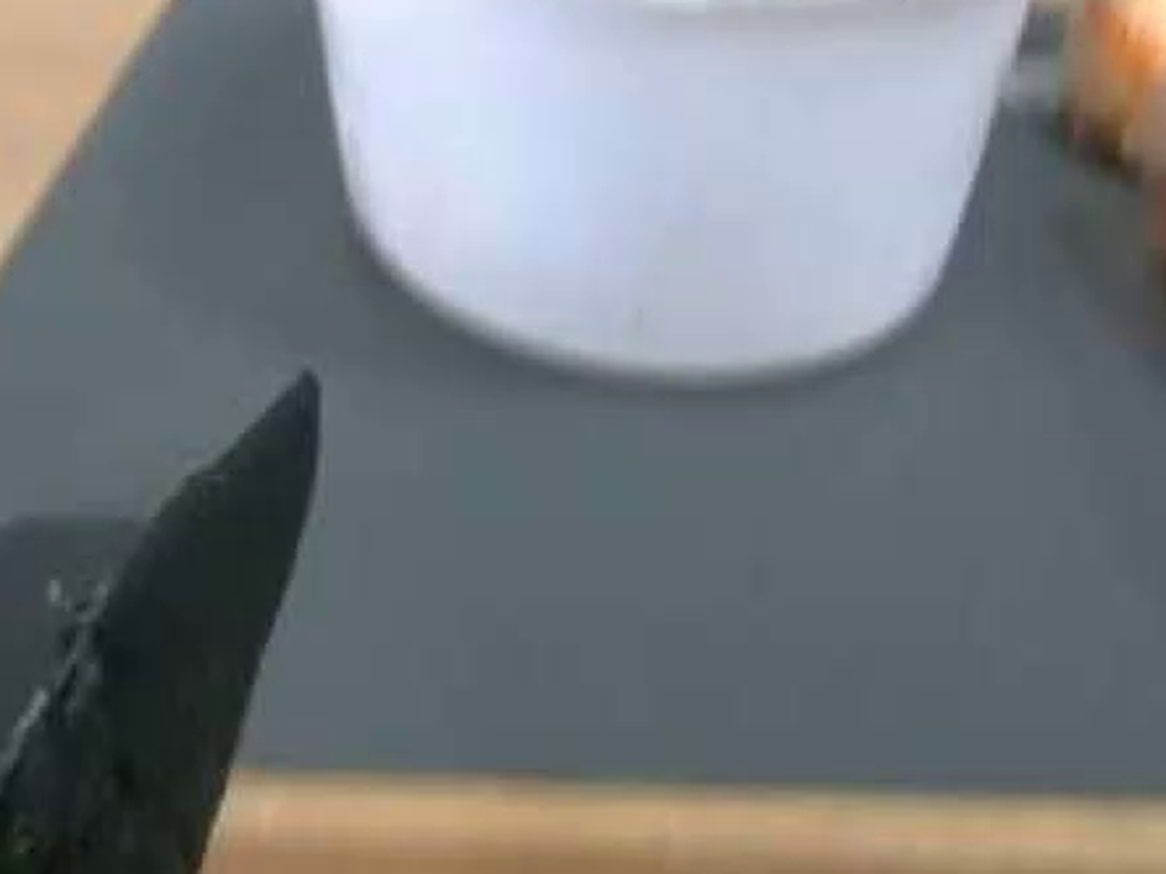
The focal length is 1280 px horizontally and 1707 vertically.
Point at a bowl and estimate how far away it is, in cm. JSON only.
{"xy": [670, 24], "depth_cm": 29.4}
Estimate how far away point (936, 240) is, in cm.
37.5
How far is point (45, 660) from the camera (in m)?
0.09
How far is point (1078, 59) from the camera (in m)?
0.48
